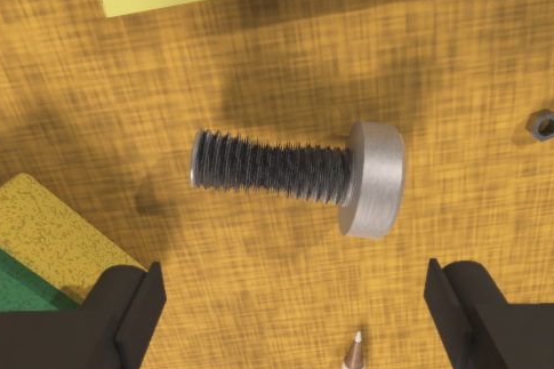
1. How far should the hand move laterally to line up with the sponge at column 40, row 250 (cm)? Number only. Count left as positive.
+8.5
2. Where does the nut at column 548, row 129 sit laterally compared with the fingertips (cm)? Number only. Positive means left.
-9.2
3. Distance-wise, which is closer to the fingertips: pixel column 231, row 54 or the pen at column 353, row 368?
pixel column 231, row 54
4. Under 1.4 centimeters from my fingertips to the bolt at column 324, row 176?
Nope.
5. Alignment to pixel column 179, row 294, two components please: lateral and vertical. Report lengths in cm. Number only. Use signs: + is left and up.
[+5.1, -5.5]
